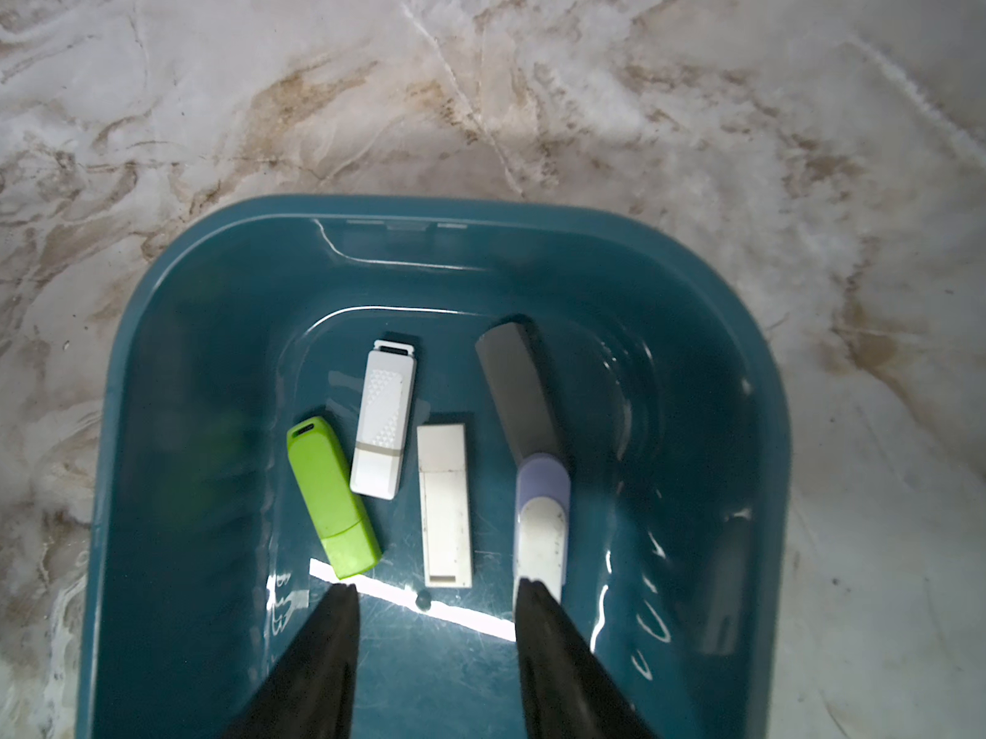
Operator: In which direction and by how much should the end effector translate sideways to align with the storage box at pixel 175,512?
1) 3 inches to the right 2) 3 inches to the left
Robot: 2
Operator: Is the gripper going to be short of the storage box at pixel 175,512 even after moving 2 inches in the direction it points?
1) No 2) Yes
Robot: 1
